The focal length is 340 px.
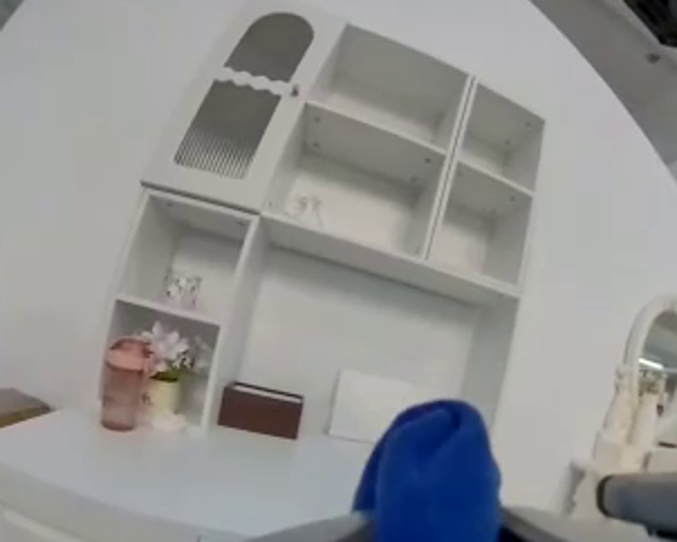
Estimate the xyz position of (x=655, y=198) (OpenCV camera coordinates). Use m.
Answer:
(1.579, -0.471, 1.262)

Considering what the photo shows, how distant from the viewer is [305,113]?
914 mm

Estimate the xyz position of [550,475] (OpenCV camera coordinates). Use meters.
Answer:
(0.780, 0.782, 0.954)

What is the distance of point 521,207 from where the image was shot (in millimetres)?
958

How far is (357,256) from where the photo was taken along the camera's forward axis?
923 millimetres

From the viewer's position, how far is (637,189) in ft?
4.101

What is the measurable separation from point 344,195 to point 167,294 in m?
0.584

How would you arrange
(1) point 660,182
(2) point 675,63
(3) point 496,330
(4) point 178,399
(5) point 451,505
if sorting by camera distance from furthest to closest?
(2) point 675,63, (1) point 660,182, (3) point 496,330, (4) point 178,399, (5) point 451,505

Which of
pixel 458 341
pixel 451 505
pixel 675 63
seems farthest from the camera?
pixel 675 63

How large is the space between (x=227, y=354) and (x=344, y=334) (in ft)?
1.142

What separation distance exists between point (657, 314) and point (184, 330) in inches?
72.47

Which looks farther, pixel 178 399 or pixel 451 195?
pixel 451 195

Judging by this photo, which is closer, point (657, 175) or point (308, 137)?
point (308, 137)

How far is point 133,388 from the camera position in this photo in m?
0.650

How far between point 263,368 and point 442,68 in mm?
1059

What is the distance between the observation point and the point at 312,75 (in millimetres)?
885

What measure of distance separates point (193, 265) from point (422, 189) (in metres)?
0.724

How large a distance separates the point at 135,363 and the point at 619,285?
168.6cm

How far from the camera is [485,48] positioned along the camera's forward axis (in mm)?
1273

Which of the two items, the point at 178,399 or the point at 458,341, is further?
the point at 458,341

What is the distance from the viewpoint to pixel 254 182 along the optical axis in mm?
816

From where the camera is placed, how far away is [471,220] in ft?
3.690

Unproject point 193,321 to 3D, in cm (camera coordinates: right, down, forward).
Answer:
(-32.9, 10.5, 77.1)
